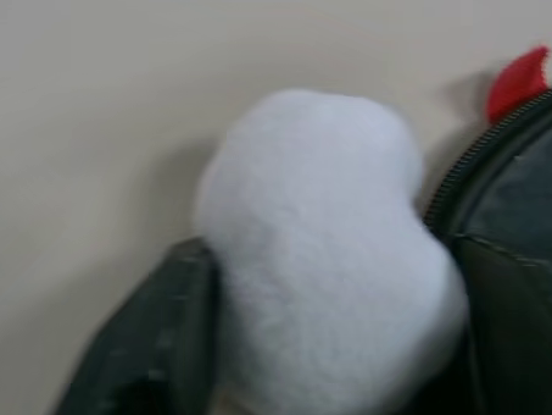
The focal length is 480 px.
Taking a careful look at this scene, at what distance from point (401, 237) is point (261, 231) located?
0.025 metres

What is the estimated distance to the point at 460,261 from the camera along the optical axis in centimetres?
9.5

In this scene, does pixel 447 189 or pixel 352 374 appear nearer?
pixel 352 374

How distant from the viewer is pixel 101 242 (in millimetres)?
110

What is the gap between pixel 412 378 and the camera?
82 mm

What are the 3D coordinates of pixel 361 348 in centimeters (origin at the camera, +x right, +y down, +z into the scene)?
(1.4, 2.4, 7.9)

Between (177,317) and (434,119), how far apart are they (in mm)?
92

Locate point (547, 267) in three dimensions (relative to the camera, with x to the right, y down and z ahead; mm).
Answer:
(47, 10, 80)

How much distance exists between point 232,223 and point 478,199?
0.200ft

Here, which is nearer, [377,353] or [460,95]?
[377,353]

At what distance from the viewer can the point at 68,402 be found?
0.206 feet

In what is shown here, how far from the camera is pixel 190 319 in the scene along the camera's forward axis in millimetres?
73

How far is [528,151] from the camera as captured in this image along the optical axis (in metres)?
0.115

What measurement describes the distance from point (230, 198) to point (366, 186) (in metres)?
0.025

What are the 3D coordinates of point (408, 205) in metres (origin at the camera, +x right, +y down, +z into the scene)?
(0.026, 0.000, 0.092)

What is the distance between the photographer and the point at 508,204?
11.2 cm

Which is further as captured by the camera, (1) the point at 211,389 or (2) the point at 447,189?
(2) the point at 447,189

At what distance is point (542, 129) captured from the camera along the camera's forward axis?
11.7cm

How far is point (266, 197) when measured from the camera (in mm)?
83

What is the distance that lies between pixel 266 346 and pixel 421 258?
0.031 m

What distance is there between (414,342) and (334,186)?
30 mm
